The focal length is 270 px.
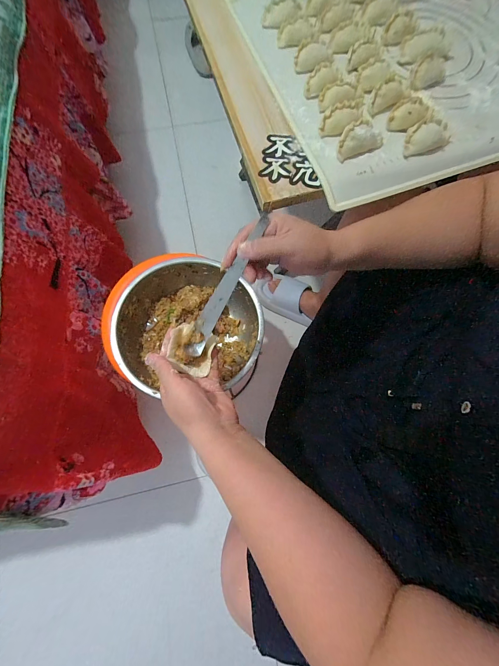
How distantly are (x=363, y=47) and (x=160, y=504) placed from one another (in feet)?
3.089

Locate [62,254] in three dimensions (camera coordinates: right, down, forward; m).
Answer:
(-0.353, -0.148, 0.514)

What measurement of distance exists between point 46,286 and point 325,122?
48.4 cm

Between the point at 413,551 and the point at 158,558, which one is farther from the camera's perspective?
the point at 158,558

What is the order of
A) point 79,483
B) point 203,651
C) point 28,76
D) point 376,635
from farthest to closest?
point 203,651, point 28,76, point 79,483, point 376,635

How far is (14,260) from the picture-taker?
402 millimetres

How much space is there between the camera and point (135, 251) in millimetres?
1093

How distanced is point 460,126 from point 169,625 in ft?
3.523

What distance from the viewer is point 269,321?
0.827 m

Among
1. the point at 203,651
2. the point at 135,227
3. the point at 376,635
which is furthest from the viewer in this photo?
the point at 135,227

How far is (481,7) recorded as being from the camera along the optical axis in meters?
0.403

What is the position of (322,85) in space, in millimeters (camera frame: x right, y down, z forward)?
(92, -312, 343)

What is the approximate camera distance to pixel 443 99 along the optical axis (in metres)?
0.350

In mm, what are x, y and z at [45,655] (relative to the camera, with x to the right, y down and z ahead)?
(-457, 723, 611)

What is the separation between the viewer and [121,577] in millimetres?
652

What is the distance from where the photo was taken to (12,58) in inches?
19.07

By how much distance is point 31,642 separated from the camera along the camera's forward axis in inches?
24.11

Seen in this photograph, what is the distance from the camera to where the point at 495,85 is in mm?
359

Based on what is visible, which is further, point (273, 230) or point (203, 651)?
point (203, 651)

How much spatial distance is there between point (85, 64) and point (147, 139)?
25.2cm

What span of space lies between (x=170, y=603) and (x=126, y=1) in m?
2.530

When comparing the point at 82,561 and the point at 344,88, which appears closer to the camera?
the point at 344,88

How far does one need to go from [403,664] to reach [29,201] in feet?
2.297
